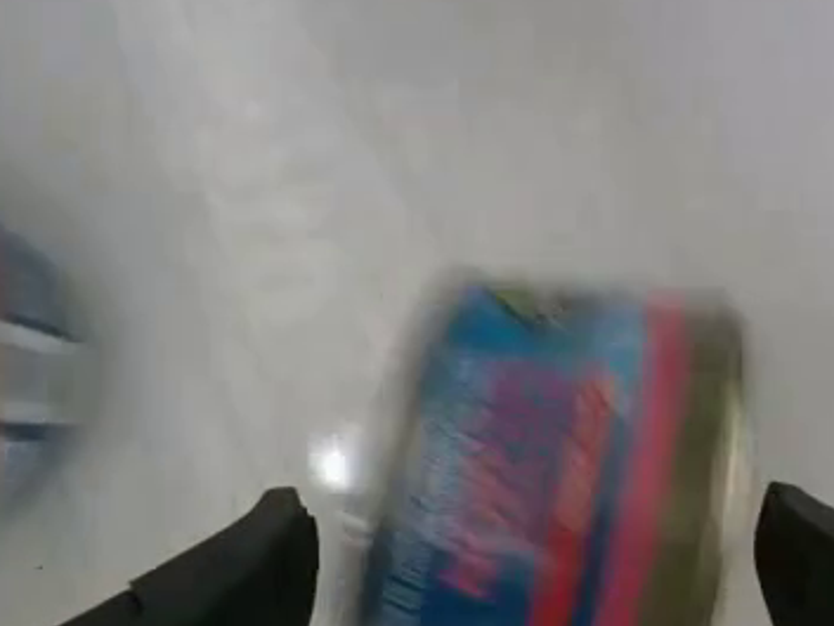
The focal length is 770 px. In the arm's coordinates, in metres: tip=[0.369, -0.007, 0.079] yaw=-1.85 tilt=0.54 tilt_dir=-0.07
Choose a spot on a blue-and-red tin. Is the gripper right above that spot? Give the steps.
Blue-and-red tin: pixel (542, 544)
Going straight down, the gripper lands at: (536, 531)
Gap right in the image ≈ 0.002 m
Gap up in the image ≈ -0.002 m
Image right, in the arm's axes = (cos(yaw), sin(yaw)) = (cos(-1.85), sin(-1.85)) = (-0.276, -0.961)
Image up, in the arm's axes = (-sin(yaw), cos(yaw)) = (0.961, -0.276)
Move = gap right * image right + gap up * image up = 0.002 * (-0.276, -0.961) + (-0.002) * (0.961, -0.276) = (-0.002, -0.001) m
New position = tip + move = (0.369, -0.007) + (-0.002, -0.001) = (0.367, -0.008) m
Length of the move = sqrt((-0.002)^2 + (-0.001)^2) = 0.002 m
Lined up (within 0.02 m)? 0.002 < 0.02, so yes
